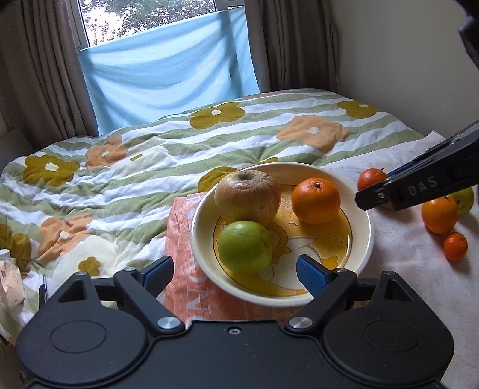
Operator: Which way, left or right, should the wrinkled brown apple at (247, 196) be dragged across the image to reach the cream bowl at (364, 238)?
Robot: right
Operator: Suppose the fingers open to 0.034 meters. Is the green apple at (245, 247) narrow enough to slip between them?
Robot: nope
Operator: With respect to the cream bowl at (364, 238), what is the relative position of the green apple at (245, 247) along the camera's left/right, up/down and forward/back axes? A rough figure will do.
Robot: left by 0.12 meters / down by 0.00 meters / back by 0.01 meters
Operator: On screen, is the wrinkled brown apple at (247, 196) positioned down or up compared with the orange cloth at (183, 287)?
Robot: up
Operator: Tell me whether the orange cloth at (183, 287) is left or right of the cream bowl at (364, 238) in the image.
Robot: left
